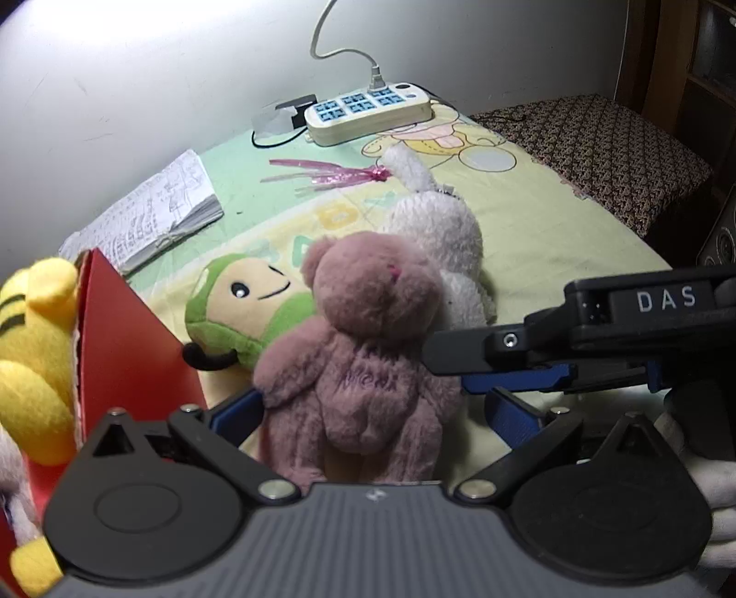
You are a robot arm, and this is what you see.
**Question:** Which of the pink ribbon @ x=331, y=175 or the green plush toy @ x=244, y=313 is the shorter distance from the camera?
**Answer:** the green plush toy

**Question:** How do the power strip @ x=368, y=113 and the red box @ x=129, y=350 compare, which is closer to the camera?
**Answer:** the red box

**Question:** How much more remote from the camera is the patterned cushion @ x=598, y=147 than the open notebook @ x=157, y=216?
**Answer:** 24.3 cm

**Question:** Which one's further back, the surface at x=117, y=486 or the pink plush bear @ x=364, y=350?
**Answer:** the pink plush bear @ x=364, y=350

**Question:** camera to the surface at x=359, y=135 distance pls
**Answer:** 40.4 cm

